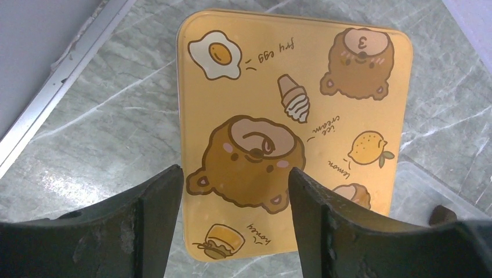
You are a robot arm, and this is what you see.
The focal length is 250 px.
Tell me whether the gold tin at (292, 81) is left or right of the end effector.
=> right
From the tips of the fingers, how far forward along the approach axis is the gold tin (centimetres)?
=> 6.5 centimetres
